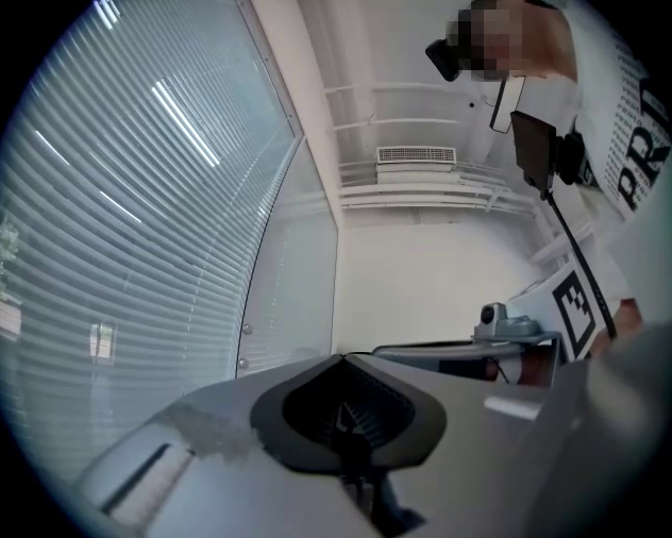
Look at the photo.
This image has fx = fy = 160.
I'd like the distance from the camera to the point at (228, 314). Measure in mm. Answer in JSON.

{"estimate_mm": 398}

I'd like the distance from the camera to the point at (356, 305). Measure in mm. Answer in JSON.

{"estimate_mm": 1647}

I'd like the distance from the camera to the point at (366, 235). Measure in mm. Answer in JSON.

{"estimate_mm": 1877}

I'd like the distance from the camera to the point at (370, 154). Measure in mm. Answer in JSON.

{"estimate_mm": 1511}

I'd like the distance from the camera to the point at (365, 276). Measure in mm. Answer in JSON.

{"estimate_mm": 1727}

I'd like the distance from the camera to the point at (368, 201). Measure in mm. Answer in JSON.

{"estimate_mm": 1565}

